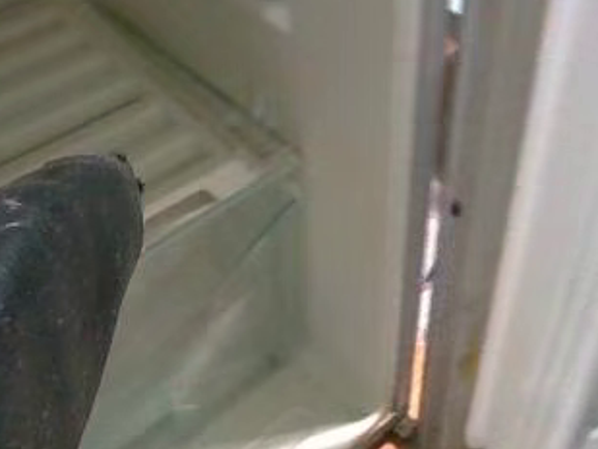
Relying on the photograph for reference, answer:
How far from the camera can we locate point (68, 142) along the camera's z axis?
1.641 ft

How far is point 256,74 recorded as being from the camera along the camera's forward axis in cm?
50.0

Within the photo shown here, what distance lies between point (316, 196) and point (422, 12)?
191 mm

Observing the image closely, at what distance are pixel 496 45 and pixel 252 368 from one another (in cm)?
38.9

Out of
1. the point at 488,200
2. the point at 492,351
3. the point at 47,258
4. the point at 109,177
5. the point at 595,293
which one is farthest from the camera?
the point at 492,351

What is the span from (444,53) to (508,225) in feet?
0.34

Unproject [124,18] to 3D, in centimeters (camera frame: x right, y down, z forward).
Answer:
(-13.1, -15.6, 58.9)

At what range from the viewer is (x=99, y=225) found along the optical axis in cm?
8.8

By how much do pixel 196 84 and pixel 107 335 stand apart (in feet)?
1.51

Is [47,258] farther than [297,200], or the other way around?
[297,200]

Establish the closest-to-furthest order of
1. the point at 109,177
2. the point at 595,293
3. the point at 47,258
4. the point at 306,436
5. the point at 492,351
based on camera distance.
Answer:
1. the point at 47,258
2. the point at 109,177
3. the point at 595,293
4. the point at 492,351
5. the point at 306,436

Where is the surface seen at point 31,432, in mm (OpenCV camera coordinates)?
(-24, 18, 73)

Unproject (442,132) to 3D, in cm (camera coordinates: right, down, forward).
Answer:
(7.5, -4.9, 41.0)

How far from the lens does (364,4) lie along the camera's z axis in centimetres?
39.1

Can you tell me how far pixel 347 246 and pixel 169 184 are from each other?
0.437ft

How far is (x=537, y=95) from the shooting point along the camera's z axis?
353 millimetres

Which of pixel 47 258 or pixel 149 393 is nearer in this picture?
pixel 47 258

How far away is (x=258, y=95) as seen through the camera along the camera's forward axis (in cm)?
51.3

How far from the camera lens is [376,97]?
1.397ft

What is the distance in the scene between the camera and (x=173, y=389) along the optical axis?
1.928ft

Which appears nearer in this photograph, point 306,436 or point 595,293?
point 595,293

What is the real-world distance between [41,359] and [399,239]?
1.394 feet

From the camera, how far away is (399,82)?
1.326 ft
